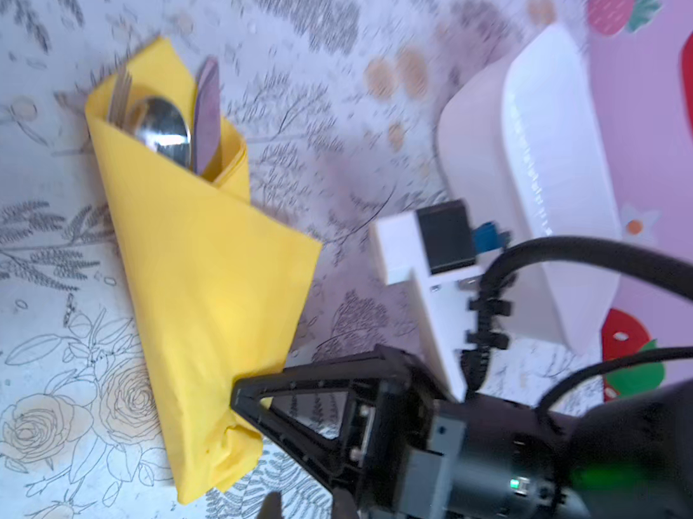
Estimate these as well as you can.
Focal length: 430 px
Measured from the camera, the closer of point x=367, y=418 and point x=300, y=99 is point x=367, y=418.
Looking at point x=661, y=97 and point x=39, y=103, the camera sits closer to point x=39, y=103.
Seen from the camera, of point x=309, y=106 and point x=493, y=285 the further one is point x=309, y=106.
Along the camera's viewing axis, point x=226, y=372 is 21 cm out.
